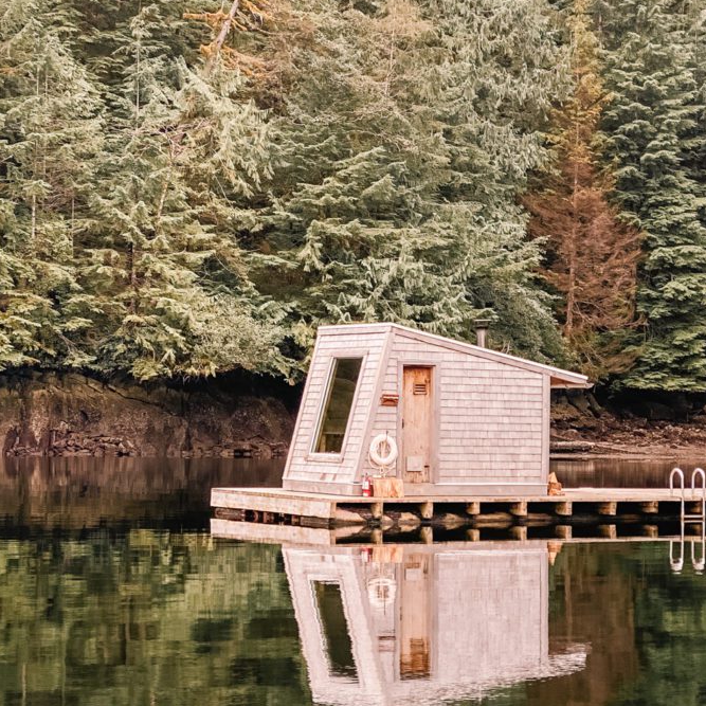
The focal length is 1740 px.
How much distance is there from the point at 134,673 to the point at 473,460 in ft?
41.1

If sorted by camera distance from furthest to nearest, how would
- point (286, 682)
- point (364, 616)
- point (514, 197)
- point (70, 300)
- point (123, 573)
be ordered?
point (514, 197) > point (70, 300) > point (123, 573) > point (364, 616) > point (286, 682)

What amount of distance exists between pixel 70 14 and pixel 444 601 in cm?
3215

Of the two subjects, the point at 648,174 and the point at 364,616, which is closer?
the point at 364,616

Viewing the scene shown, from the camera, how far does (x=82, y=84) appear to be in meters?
43.1

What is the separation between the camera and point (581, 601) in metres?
17.8

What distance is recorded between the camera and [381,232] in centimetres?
4257

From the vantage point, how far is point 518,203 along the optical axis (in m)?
49.8

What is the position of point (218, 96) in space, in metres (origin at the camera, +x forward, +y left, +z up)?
(44.20, 3.39, 6.47)

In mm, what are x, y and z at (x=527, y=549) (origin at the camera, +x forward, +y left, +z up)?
(22414, -2251, -2539)

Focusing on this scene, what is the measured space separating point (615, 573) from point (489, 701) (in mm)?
7822

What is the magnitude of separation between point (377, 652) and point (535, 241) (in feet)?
106

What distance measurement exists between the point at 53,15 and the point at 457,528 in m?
24.7

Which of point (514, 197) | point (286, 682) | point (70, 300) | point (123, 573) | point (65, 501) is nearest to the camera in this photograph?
point (286, 682)

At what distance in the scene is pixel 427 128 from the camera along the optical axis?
45364 mm

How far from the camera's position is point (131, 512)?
1077 inches

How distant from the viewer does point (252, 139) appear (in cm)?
4335

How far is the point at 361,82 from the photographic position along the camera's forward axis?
144ft

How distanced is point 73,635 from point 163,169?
2748 centimetres

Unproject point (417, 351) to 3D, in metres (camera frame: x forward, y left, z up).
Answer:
(25.51, -0.95, 0.02)

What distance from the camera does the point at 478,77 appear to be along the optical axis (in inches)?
1856

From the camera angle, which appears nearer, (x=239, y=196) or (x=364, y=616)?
(x=364, y=616)

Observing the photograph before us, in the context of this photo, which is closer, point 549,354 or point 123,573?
point 123,573
